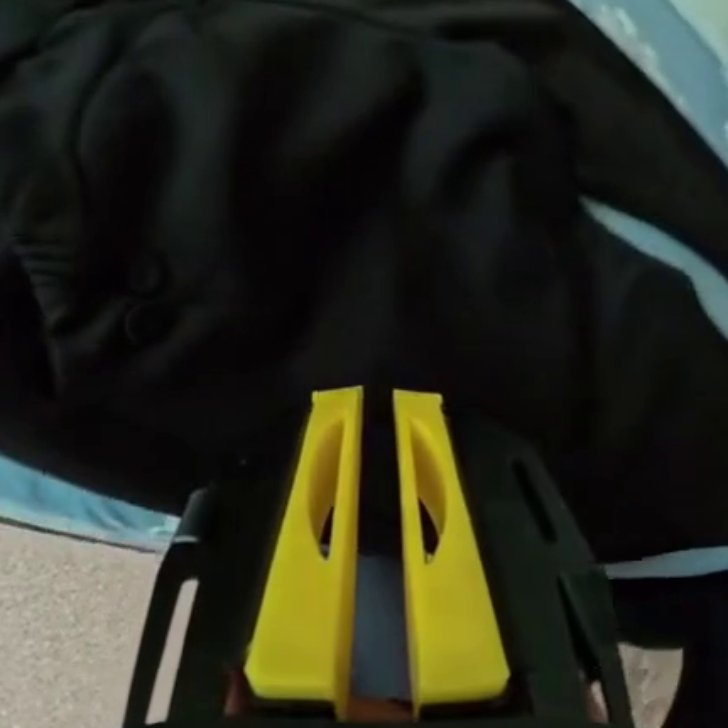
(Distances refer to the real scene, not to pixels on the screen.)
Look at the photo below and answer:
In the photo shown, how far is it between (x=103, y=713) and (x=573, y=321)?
89.7 centimetres

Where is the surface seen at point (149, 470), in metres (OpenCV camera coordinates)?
(-0.092, 0.044, 0.188)

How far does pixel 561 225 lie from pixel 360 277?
184 mm

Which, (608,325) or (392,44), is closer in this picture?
(392,44)

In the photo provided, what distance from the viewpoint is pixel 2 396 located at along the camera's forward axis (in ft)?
0.530

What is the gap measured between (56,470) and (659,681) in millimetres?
1490

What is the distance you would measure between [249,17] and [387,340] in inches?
8.38

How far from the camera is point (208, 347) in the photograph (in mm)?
207

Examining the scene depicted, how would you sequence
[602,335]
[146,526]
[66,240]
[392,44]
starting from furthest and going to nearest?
[602,335] > [392,44] > [146,526] > [66,240]

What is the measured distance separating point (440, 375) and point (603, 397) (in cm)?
14.6

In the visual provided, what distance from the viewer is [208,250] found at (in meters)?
0.208

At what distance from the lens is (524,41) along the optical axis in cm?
38.1

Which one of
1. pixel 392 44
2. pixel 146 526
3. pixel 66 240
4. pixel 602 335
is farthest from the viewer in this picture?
pixel 602 335

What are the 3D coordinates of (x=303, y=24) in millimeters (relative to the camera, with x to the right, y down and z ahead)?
(-38, -211, 252)

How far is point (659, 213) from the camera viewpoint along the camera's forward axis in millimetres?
433

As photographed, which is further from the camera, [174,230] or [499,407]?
[499,407]

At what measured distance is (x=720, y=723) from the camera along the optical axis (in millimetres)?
355

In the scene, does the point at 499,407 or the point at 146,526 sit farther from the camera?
the point at 499,407

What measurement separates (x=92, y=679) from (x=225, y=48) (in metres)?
0.866

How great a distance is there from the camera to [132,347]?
188 millimetres

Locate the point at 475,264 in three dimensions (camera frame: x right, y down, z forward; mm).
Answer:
(69, -63, 290)

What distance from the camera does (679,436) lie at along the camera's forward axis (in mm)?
364

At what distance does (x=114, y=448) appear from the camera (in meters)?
0.181
